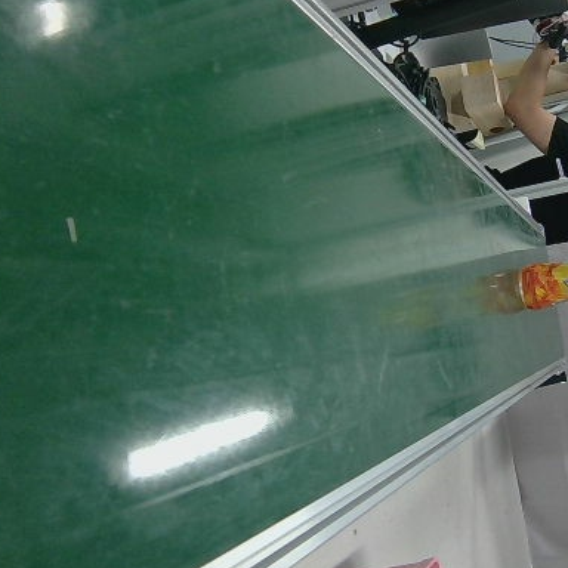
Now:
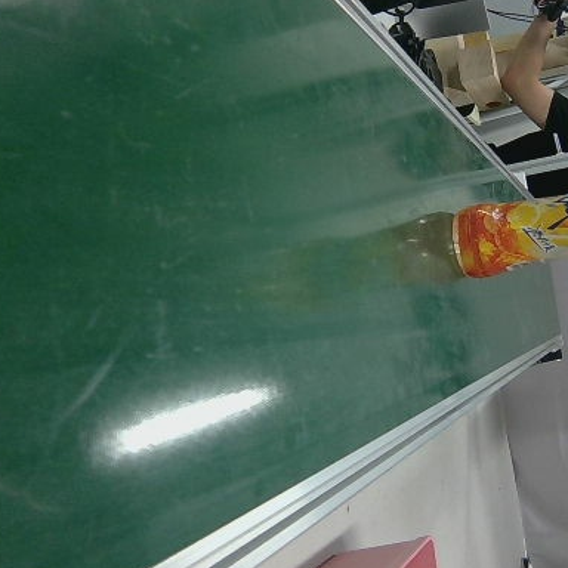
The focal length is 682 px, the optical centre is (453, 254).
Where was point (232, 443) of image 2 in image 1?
[253, 465]
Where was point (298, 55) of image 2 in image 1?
[310, 101]
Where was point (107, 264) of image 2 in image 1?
[144, 303]
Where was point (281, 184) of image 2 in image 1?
[296, 222]
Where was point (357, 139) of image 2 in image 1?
[365, 176]
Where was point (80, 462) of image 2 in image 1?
[123, 482]
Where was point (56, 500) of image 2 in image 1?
[103, 516]
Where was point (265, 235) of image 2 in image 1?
[281, 272]
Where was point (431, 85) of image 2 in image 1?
[435, 119]
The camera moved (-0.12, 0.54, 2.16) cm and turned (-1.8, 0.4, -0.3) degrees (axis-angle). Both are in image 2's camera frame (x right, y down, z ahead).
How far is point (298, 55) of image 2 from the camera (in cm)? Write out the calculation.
Match in image 1: (310, 101)
Lens distortion: small
Without the rotation = (310, 101) rotated by (1.8, -0.4, 0.3) degrees = (305, 77)
Shift in y = 77 − 55 = 22 px
Pixels from centre = 77 − 254 = -177 px
Depth = (focal length × move down − pixels from centre × move ahead) ÷ shift = (682 × 0.54 − (-177) × 2.16) ÷ 22 = (368.28 − (-382.32)) ÷ 22 = 750.6 ÷ 22 = 34.1 cm
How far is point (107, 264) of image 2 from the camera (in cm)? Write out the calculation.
Match in image 1: (144, 303)
Lens distortion: small
Without the rotation = (144, 303) rotated by (1.8, -0.4, 0.3) degrees = (139, 280)
Shift in x = 139 − 107 = 32 px
Pixels from centre = 139 − 453 = -314 px
Depth = (focal length × move right − pixels from centre × move ahead) ÷ shift = (682 × (-0.12) − (-314) × 2.16) ÷ 32 = (-81.84 − (-678.24)) ÷ 32 = 596.4 ÷ 32 = 18.6 cm
